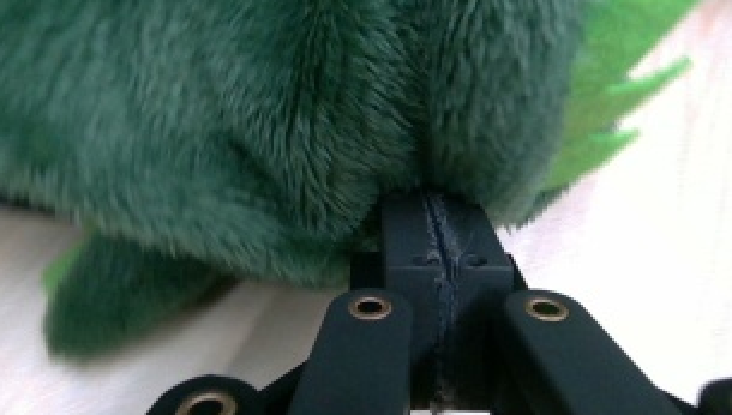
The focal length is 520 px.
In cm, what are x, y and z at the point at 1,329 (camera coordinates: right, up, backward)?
(-7.7, -2.6, -11.3)

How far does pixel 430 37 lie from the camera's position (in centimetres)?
7.9

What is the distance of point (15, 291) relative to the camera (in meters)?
0.117

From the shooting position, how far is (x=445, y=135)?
0.281ft

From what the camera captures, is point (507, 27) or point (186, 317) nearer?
point (507, 27)

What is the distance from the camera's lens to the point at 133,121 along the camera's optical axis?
0.100 m

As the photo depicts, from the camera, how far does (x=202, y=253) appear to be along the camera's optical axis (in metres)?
0.103

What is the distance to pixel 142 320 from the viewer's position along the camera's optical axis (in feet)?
0.319

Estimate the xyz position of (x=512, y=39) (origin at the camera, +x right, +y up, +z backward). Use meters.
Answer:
(0.021, 0.025, -0.075)

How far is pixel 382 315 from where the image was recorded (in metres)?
0.070

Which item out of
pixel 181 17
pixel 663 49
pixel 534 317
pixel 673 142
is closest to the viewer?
pixel 534 317

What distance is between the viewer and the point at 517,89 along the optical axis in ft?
0.258

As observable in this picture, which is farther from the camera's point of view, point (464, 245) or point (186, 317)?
point (186, 317)

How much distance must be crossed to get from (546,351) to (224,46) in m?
0.076

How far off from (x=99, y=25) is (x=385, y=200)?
0.064m

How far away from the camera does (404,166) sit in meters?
0.092

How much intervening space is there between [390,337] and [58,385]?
82mm

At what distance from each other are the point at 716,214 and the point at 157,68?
15.5 cm

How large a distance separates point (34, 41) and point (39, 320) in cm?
6.0

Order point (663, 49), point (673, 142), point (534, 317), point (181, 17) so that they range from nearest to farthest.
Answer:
point (534, 317), point (181, 17), point (673, 142), point (663, 49)

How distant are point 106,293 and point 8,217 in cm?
4.9

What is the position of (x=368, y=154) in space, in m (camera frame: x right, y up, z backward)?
(0.000, 0.009, -0.089)

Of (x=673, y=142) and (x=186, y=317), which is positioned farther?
(x=673, y=142)
